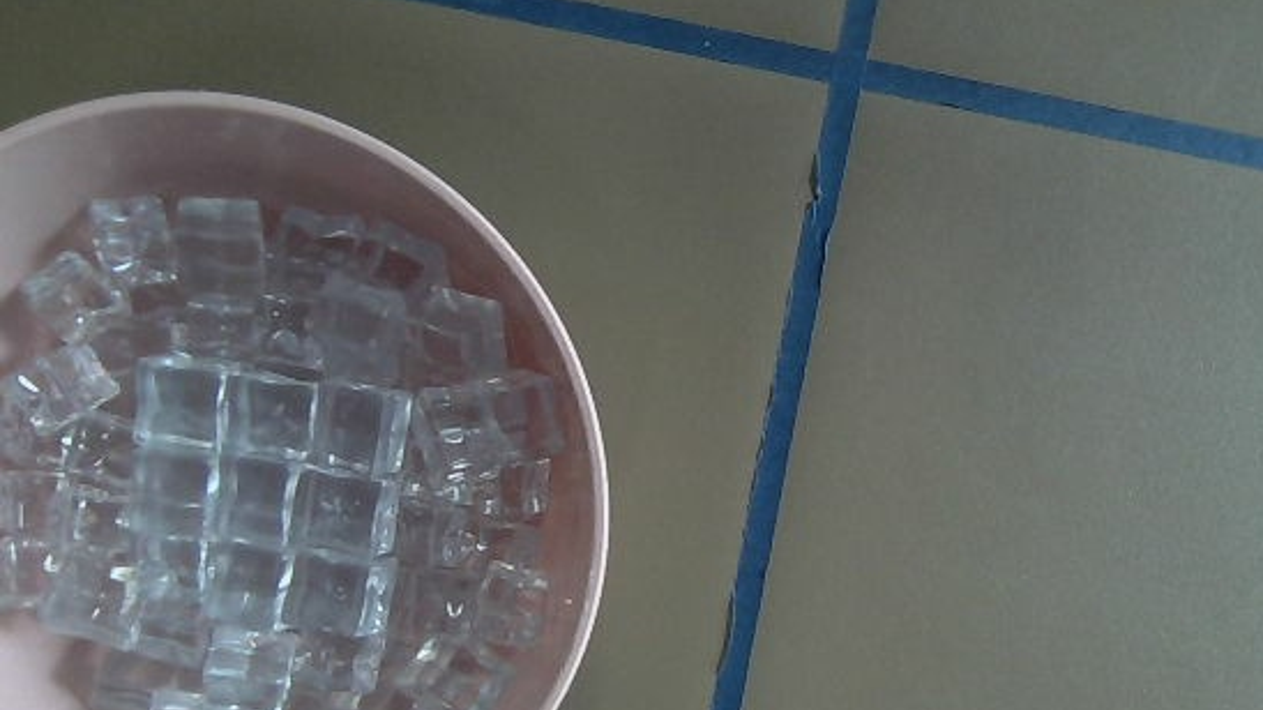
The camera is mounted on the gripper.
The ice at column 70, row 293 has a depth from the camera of 12 inches.
